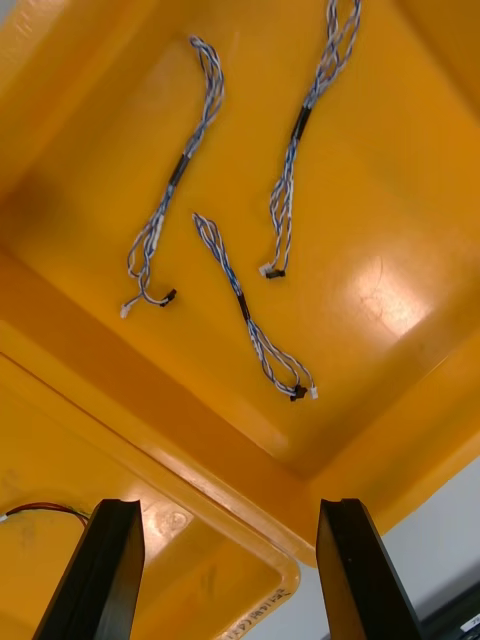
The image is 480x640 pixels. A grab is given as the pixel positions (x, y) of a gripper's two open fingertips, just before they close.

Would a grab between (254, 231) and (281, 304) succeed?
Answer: Yes

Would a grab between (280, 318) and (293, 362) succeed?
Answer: No

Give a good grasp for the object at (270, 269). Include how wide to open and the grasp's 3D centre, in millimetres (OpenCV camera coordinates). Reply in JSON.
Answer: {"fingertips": [[257, 239], [284, 296]], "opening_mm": 43, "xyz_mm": [27, -34, 264]}

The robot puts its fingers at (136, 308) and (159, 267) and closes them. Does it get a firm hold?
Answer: Yes

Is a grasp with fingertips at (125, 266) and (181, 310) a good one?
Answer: No

